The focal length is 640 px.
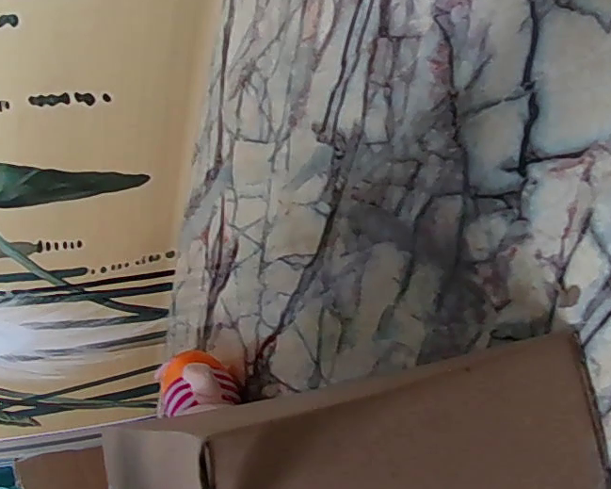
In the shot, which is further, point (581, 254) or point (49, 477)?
point (49, 477)

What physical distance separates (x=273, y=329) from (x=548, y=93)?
1.072ft

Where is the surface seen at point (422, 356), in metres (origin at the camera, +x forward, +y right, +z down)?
(0.350, 0.065, 0.064)

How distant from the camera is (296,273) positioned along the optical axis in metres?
0.467

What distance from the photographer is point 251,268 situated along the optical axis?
53.8cm

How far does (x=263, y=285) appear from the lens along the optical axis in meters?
0.523

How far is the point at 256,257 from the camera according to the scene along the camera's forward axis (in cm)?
52.5

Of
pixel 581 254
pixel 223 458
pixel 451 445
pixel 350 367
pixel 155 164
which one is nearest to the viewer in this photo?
pixel 223 458

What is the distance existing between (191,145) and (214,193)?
0.286 feet

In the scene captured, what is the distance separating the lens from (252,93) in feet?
1.609

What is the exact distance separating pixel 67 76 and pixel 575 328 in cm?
48.3

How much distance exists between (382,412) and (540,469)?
0.257ft

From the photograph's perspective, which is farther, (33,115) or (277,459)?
(33,115)

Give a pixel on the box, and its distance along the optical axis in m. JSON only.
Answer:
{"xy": [417, 444], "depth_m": 0.201}

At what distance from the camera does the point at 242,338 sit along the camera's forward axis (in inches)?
22.79

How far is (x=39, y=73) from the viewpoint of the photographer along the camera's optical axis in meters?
0.526

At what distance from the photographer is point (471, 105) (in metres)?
0.287

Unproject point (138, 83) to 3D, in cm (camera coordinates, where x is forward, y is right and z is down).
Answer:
(58.2, -16.2, -15.2)
